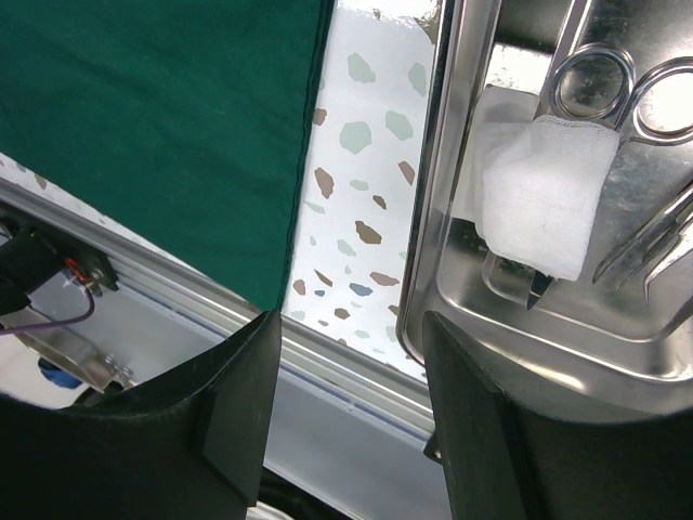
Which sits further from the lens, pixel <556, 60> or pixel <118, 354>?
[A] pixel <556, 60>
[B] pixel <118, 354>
[B] pixel <118, 354>
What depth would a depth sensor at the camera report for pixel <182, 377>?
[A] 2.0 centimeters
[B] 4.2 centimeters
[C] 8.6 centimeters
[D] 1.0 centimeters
[C] 8.6 centimeters
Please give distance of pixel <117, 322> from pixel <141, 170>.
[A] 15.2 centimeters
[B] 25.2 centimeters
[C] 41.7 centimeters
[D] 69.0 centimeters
[C] 41.7 centimeters
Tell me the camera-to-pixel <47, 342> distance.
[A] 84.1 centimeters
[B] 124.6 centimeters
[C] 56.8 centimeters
[A] 84.1 centimeters
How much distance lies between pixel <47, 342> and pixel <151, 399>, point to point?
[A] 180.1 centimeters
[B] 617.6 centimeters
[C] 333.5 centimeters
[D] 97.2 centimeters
[D] 97.2 centimeters
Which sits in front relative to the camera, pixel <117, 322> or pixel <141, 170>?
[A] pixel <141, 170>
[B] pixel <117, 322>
[A] pixel <141, 170>
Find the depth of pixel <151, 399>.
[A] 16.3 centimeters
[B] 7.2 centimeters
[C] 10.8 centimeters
[B] 7.2 centimeters
